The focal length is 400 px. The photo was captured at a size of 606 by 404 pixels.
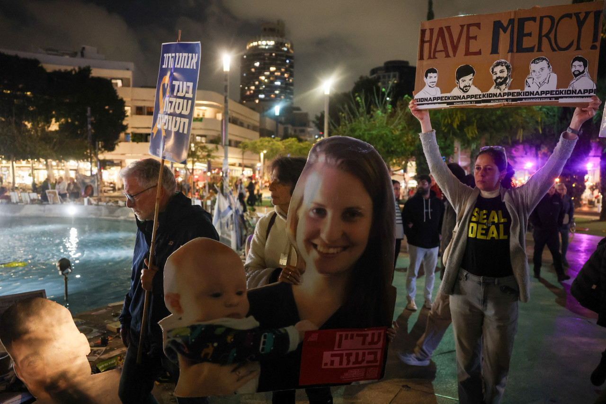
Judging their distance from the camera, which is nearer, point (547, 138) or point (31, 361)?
point (31, 361)

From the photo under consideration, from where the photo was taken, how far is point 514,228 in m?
2.81

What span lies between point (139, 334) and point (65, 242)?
12.1 m

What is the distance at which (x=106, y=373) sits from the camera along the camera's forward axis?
8.89 ft

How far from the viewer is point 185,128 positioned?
2221 mm

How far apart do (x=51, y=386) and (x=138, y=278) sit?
2.90ft

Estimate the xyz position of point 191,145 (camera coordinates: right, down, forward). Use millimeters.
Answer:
(-13284, -6684, 46906)

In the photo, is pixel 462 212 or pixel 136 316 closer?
pixel 136 316

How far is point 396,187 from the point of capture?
26.8ft

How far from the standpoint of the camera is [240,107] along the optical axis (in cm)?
6850

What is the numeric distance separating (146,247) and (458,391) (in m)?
2.61

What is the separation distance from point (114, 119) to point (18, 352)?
165 ft

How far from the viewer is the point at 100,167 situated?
3894 centimetres

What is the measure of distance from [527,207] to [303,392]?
2441 mm

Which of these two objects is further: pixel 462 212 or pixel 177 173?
pixel 177 173

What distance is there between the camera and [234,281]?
5.32 ft

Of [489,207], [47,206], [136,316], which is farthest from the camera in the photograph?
[47,206]

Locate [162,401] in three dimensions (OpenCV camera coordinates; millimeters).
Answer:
(-1130, 1599, 3172)

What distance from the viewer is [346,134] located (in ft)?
70.3

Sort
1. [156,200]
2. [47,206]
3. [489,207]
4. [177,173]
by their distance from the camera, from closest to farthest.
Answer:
[156,200], [489,207], [47,206], [177,173]

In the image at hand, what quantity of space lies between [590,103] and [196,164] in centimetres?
4915

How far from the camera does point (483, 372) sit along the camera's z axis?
3.00m

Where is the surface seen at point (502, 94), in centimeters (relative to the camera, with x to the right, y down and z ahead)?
(129, -70, 256)
